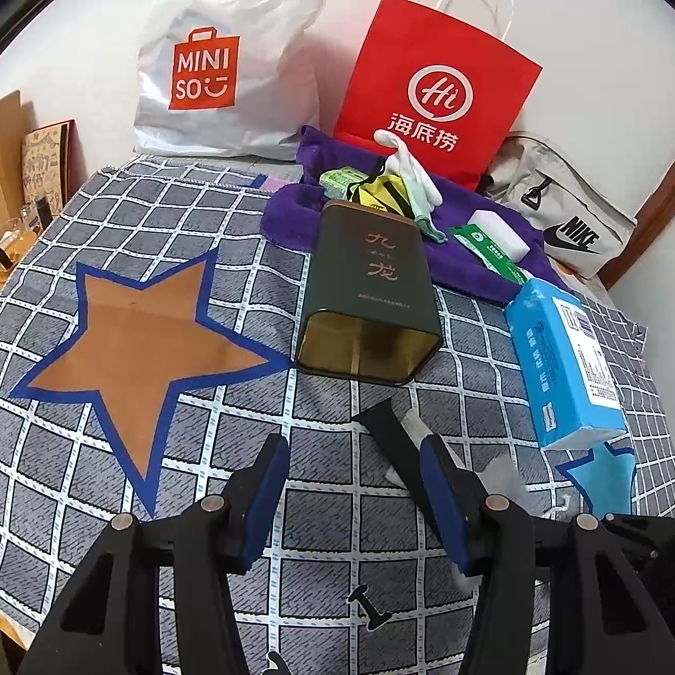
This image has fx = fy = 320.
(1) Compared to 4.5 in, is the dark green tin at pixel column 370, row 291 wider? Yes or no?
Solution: No.
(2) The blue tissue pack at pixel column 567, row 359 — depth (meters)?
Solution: 0.221 m.
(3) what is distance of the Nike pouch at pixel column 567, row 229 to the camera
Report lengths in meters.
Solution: 0.412 m.
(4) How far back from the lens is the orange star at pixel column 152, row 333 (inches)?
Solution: 7.2 in.
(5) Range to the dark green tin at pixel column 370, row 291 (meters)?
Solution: 0.174 m.
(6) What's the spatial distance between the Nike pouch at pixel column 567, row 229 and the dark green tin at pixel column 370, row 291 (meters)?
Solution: 0.458 m.
